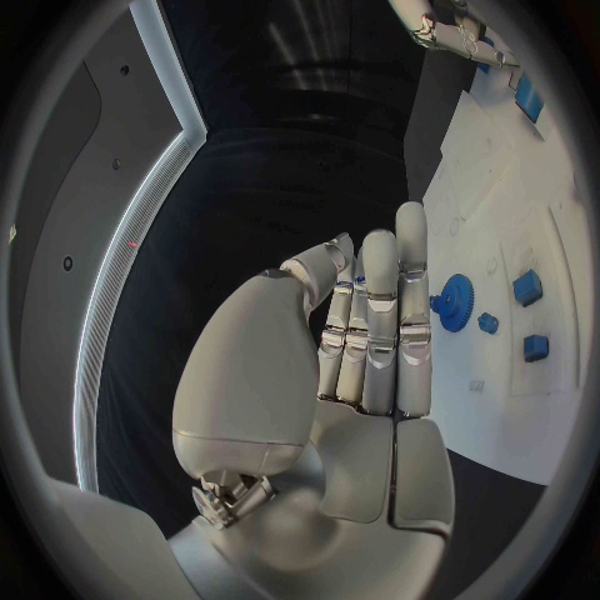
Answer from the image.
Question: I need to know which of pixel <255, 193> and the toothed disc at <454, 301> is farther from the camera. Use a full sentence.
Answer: Ranking pixel <255, 193> and the toothed disc at <454, 301> by depth, the farther comes out as pixel <255, 193>.

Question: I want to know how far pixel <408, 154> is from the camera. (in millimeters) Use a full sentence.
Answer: From the lens, pixel <408, 154> is about 388 millimeters away.

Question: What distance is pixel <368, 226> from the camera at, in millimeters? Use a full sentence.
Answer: In camera coordinates, pixel <368, 226> has a depth of 776 millimeters.

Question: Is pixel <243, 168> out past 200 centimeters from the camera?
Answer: no

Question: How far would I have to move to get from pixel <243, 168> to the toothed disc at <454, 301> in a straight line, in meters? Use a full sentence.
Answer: Measured point to point, pixel <243, 168> and the toothed disc at <454, 301> are 1.280 meters apart.

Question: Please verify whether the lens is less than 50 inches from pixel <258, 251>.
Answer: yes

